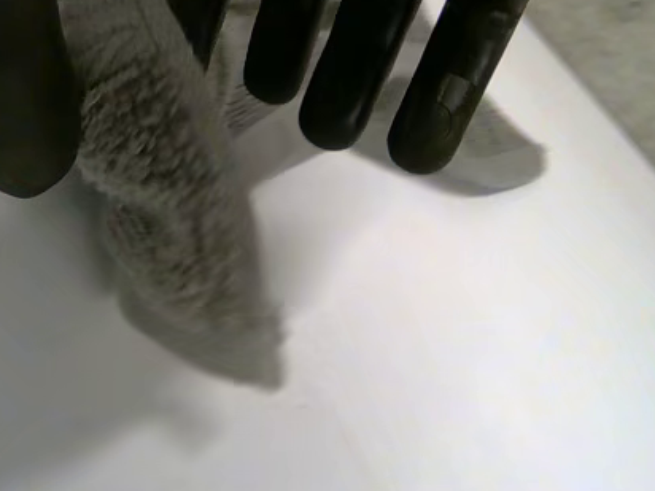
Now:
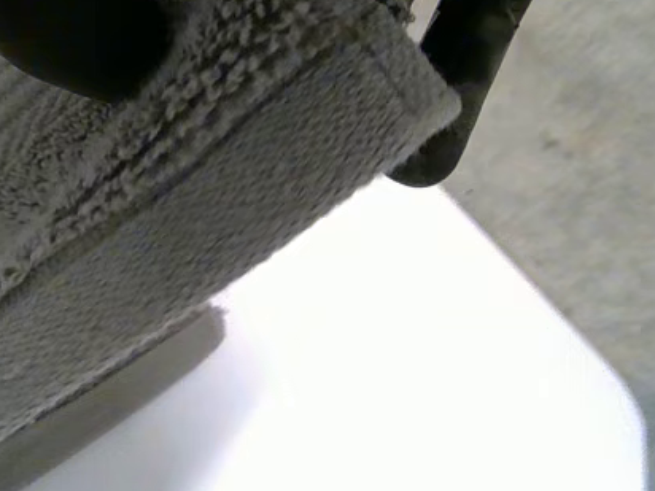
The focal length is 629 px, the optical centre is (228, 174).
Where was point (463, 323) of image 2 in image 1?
out of view
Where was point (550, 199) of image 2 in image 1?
out of view
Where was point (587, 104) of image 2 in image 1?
out of view
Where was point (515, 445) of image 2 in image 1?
out of view
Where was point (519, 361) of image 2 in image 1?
out of view
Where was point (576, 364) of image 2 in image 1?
out of view
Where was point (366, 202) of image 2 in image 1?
[625, 209]
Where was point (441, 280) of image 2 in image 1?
out of view
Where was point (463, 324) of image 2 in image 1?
out of view
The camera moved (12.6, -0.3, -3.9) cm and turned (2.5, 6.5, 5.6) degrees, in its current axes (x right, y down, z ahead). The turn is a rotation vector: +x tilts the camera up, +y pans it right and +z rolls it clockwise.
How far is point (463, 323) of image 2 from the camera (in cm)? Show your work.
In image 1: out of view, so can't triangulate
Depth ≈ 49.0 cm
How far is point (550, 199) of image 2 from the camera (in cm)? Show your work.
In image 1: out of view, so can't triangulate
Depth ≈ 59.8 cm
